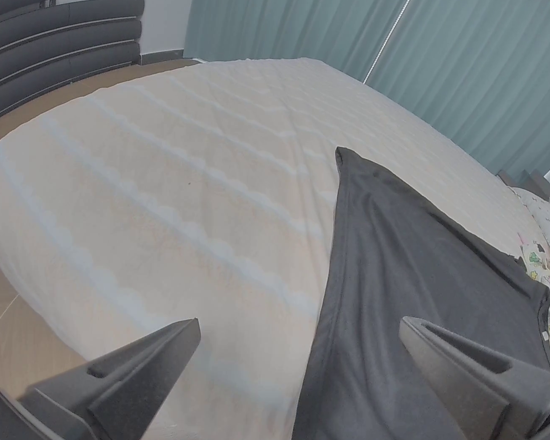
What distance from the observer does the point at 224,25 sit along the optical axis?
4.680ft

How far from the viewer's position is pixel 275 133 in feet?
1.123

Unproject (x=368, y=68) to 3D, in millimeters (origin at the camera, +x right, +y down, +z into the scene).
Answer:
(621, -1052, 1231)

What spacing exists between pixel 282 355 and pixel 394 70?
1701mm

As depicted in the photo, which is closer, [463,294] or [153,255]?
[153,255]

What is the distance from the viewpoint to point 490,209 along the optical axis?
520 millimetres

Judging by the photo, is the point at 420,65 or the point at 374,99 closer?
the point at 374,99

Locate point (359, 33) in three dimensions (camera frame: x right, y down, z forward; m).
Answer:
(0.540, -1.261, 1.114)

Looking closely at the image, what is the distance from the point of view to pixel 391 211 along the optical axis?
0.285 meters

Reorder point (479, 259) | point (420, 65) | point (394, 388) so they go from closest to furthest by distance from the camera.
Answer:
point (394, 388), point (479, 259), point (420, 65)

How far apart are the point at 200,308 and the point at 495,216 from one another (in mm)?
835

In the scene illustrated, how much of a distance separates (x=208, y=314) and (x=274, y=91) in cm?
50.6

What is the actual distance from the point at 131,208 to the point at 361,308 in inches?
9.01

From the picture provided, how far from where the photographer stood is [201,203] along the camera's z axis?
0.696 ft

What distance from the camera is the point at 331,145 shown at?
37.6 cm

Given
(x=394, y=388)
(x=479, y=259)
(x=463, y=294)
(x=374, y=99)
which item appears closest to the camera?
(x=394, y=388)

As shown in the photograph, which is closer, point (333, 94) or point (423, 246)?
point (423, 246)

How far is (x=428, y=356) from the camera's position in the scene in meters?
0.060

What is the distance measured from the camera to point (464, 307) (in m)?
0.212

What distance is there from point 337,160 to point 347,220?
0.137 metres

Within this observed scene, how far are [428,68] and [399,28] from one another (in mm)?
333

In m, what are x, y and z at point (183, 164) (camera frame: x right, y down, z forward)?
(-0.105, -0.063, 0.238)

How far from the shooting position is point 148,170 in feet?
0.712
